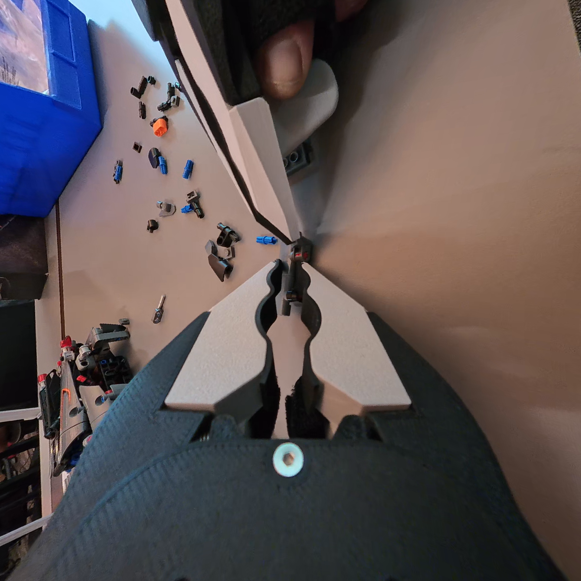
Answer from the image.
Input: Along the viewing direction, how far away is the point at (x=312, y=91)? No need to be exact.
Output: I'd say 11 centimetres.
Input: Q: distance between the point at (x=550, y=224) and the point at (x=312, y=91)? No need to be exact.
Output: Roughly 11 centimetres.
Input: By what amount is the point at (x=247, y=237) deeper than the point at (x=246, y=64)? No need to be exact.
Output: I'd say 9 centimetres.
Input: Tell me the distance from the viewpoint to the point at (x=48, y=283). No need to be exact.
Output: 45 centimetres, roughly.
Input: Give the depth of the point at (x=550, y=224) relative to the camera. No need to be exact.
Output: It's roughly 9 centimetres from the lens.
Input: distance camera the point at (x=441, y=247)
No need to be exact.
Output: The point at (x=441, y=247) sits about 11 centimetres away.
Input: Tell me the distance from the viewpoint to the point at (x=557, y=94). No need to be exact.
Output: Approximately 9 centimetres.
